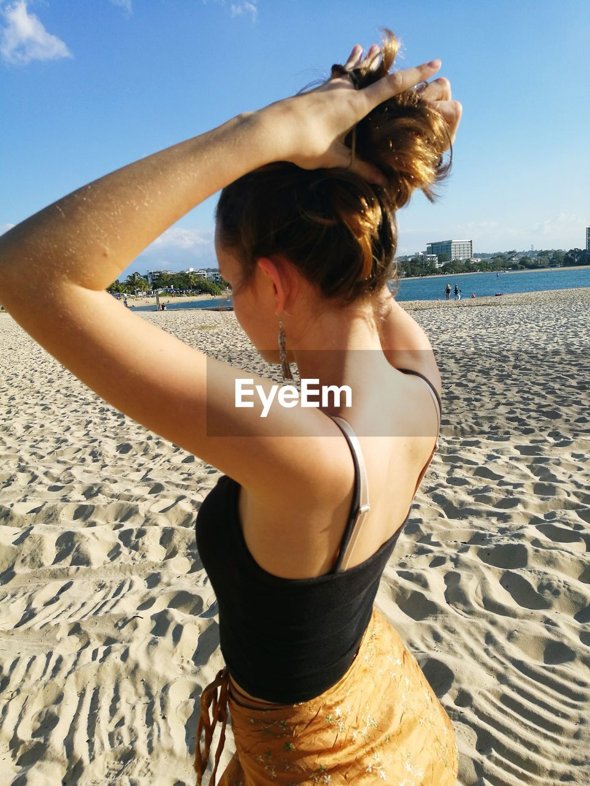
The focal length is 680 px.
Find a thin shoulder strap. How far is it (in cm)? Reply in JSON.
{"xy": [357, 497], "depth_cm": 58.5}
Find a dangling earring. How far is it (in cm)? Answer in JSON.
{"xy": [283, 353], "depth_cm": 75.0}
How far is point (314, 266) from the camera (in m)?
0.672
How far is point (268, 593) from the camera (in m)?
0.624
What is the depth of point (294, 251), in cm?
66.4
